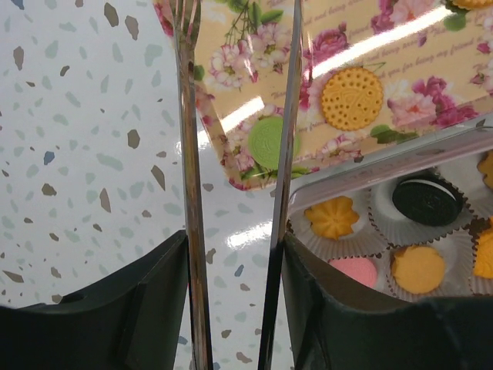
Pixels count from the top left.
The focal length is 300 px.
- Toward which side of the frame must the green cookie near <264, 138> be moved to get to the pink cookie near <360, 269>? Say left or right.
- Right.
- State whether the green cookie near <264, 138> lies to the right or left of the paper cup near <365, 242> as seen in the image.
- Left.
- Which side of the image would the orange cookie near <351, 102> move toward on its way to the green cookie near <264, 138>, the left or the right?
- Left.
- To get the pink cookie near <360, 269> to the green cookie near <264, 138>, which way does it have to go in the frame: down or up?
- Up.
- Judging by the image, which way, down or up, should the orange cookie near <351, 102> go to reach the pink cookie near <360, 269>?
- Down.
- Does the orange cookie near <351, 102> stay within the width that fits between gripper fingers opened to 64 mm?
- Yes.
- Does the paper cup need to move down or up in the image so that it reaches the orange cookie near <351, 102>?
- Up.
